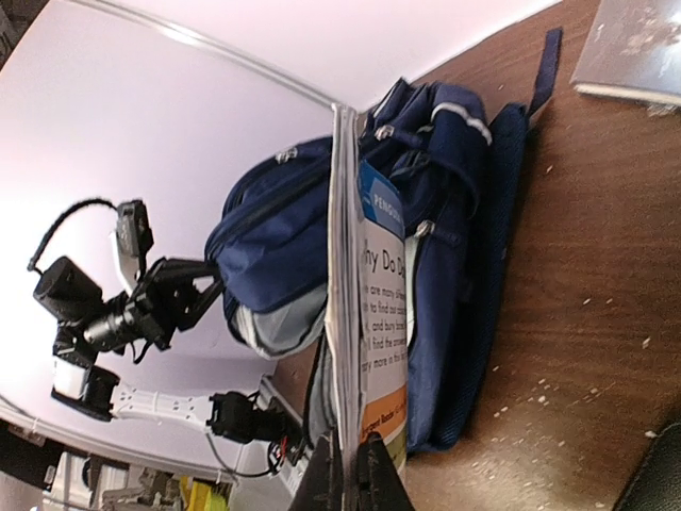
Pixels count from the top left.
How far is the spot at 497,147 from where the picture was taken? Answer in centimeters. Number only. 35.7
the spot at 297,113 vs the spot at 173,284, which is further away spot at 297,113
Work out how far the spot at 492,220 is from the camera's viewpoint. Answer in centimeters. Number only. 35.0
